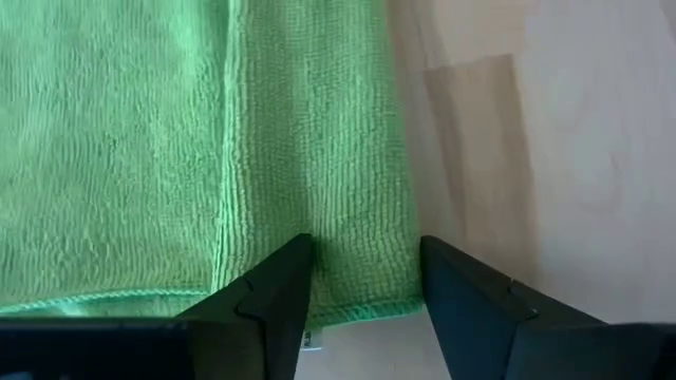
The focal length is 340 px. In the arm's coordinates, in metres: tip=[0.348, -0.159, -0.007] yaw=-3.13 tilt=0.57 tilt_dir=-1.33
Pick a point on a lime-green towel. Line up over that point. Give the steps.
Lime-green towel: pixel (203, 133)
Where the gripper would land: (372, 252)
Gap right in the image ≈ -0.061 m
Gap up in the image ≈ 0.044 m
Image right, in the arm's axes = (cos(yaw), sin(yaw)) = (cos(-3.13), sin(-3.13)) = (-1.000, -0.012)
Image up, in the arm's axes = (-sin(yaw), cos(yaw)) = (0.012, -1.000)
Move = gap right × image right + gap up × image up = -0.061 × (-1.000, -0.012) + 0.044 × (0.012, -1.000) = (0.062, -0.043) m
Target = tip + move = (0.348, -0.159) + (0.062, -0.043) = (0.410, -0.202) m
Length of the move = √(0.062² + (-0.043)²) = 0.075 m
Already lined up (within 0.02 m)? 0.075 ≥ 0.02, so no
